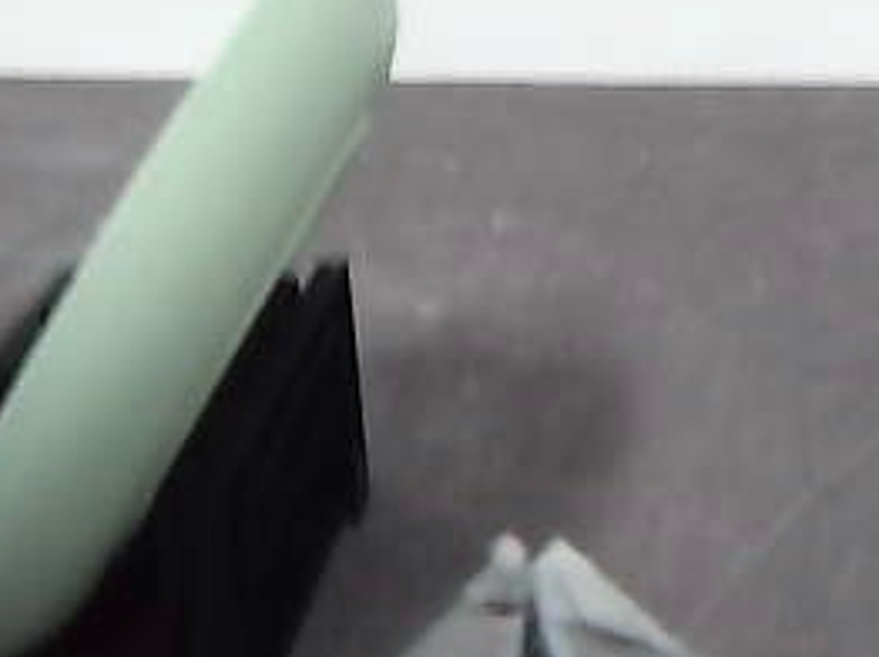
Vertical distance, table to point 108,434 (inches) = 4.3
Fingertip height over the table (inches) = 6.4
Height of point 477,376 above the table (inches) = 0.0
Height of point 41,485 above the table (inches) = 4.0
